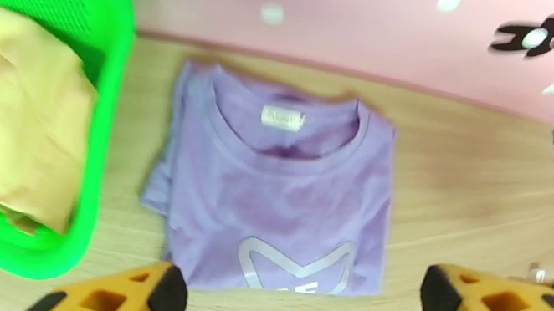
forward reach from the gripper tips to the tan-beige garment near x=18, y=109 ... 150 mm
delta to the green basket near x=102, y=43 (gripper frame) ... 200 mm left, 4 mm up and 248 mm forward
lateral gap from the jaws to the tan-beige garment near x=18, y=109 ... 250 mm left
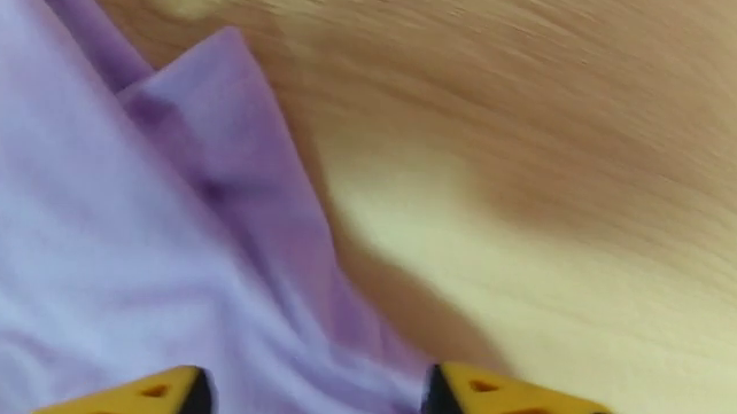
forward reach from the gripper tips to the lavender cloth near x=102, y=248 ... 55 mm
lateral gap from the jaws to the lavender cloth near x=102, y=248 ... 71 mm left
